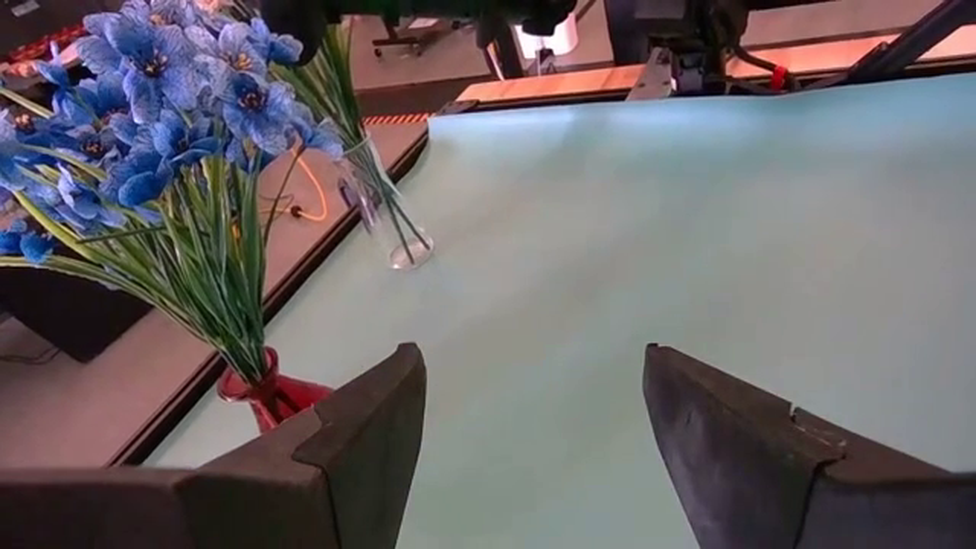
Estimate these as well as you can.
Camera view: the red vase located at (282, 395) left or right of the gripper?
left
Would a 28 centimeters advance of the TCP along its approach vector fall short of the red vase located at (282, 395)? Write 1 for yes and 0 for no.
0
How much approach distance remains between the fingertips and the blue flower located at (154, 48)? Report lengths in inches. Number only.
4.0
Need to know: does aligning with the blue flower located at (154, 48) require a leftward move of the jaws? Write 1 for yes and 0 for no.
1
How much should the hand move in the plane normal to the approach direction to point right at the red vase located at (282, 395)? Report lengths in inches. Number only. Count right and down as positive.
-6.1, 5.3
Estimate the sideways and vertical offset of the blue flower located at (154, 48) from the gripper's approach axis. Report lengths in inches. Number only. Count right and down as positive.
-5.3, -2.9
